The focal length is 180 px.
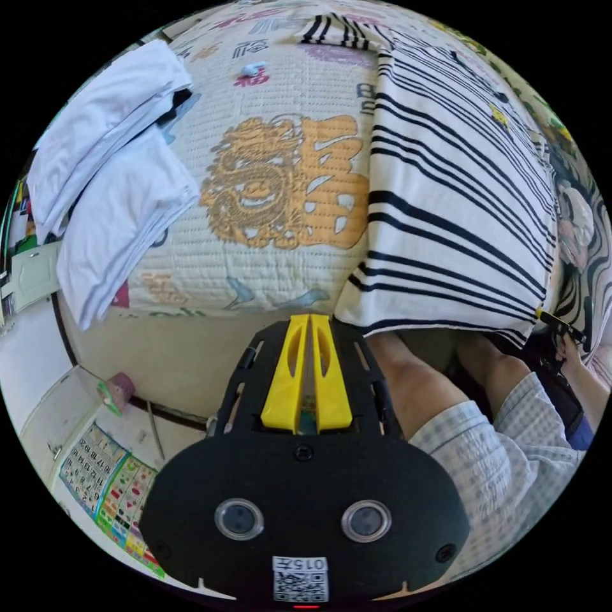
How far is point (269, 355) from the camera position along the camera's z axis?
0.291ft

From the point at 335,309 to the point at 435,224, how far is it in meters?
0.15

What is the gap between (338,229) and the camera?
0.529ft

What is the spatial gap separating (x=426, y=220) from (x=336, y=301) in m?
0.13

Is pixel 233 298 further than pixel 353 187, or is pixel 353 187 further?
pixel 233 298

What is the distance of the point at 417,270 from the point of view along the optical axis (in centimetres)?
16.5

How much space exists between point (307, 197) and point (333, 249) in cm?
5.7

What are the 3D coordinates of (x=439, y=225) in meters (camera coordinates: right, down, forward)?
(0.140, -0.092, 0.147)

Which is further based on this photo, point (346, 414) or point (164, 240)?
point (164, 240)

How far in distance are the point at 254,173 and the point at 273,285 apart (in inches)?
4.69

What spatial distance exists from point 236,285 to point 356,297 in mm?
127

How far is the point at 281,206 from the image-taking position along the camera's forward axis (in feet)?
0.50

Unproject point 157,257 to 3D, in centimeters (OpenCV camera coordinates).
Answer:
(-18.1, -6.6, 16.3)

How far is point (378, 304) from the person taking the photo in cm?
18.1

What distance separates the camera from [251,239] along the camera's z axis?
161 mm

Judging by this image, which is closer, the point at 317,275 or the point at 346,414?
the point at 346,414

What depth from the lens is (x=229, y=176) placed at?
0.462 feet

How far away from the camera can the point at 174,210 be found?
0.14m

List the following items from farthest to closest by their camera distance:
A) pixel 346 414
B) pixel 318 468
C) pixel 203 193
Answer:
pixel 203 193 → pixel 346 414 → pixel 318 468

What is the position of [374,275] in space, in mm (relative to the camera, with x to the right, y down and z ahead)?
(65, -36, 166)

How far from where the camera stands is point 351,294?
178mm

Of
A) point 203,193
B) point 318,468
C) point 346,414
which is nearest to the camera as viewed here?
point 318,468

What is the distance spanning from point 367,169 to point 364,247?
84 mm
